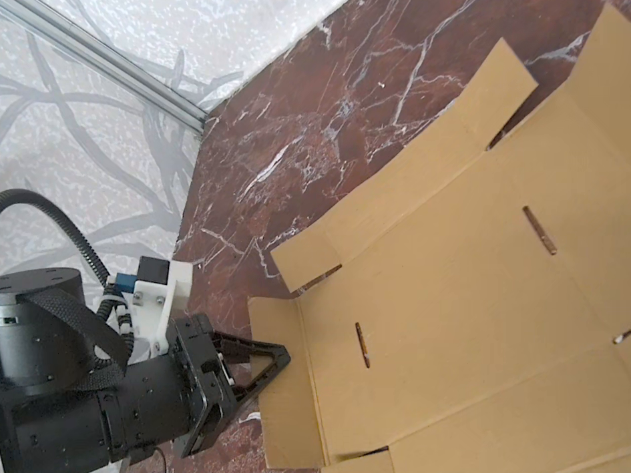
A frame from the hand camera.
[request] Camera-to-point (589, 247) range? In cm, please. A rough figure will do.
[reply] Close to 27 cm.
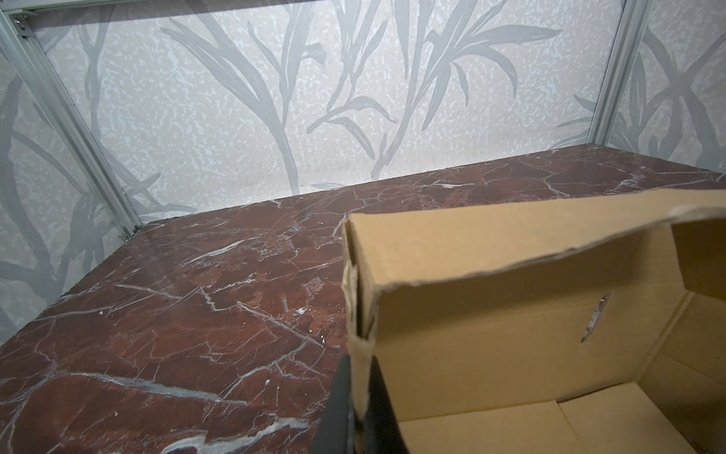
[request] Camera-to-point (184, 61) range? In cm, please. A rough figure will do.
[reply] Close to 50 cm.
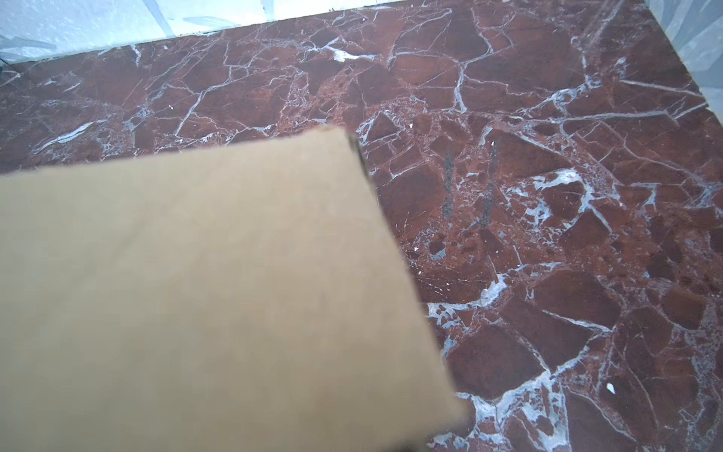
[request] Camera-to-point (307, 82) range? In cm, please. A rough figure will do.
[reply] Close to 39 cm.
